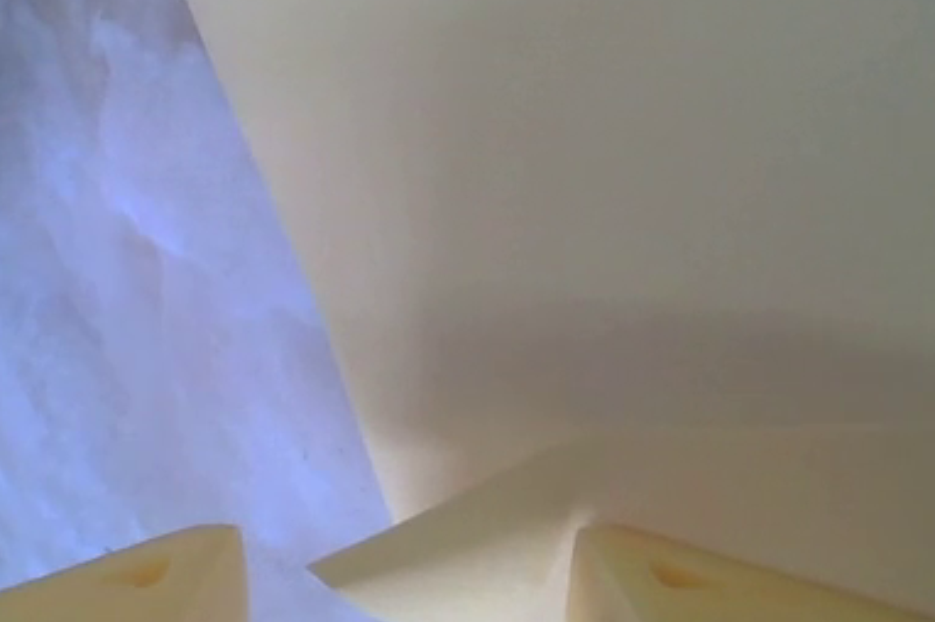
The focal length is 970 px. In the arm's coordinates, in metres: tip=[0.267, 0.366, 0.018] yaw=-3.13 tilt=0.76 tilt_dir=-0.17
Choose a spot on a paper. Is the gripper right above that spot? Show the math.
Paper: at (681, 25)
Spot straight below the gripper: (475, 526)
Gap right in the picture: about 0.018 m
Gap up in the picture: about 0.054 m
Picture right, in the arm's axes = (cos(yaw), sin(yaw)) = (cos(-3.13), sin(-3.13)) = (-1.000, -0.012)
Picture up, in the arm's axes = (-sin(yaw), cos(yaw)) = (0.012, -1.000)
Move = gap right * picture right + gap up * picture up = 0.018 * (-1.000, -0.012) + 0.054 * (0.012, -1.000) = (-0.017, -0.054) m
Target = tip + move = (0.267, 0.366) + (-0.017, -0.054) = (0.250, 0.312) m
Length of the move = sqrt((-0.017)^2 + (-0.054)^2) = 0.057 m
Lined up (within 0.02 m)? 0.057 >= 0.02, so no
